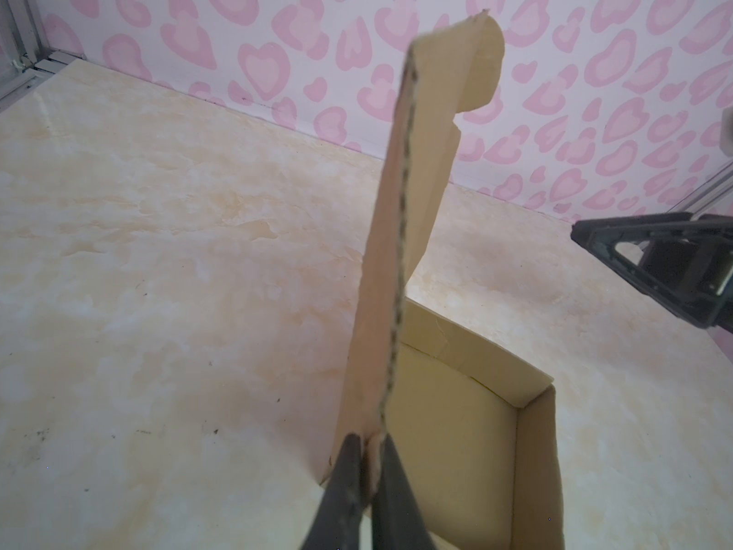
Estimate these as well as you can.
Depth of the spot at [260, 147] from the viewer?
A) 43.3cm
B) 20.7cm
A
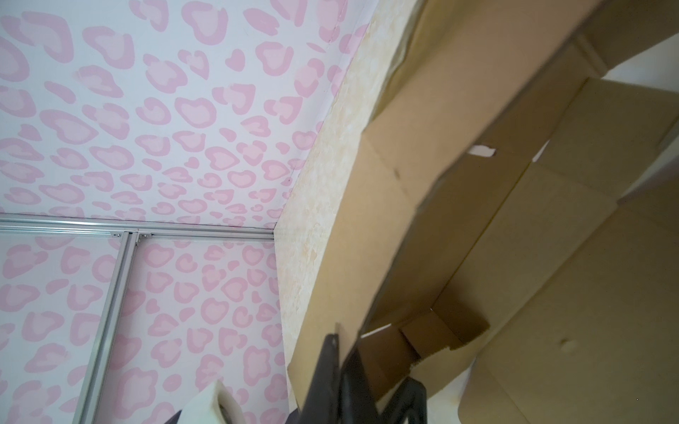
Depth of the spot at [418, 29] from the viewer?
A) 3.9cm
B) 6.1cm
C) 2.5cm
B
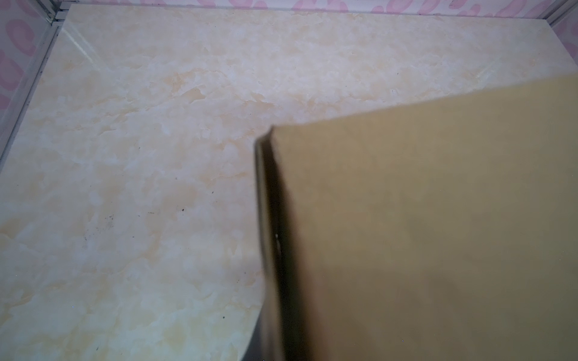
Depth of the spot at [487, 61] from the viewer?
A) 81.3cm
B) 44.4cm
B
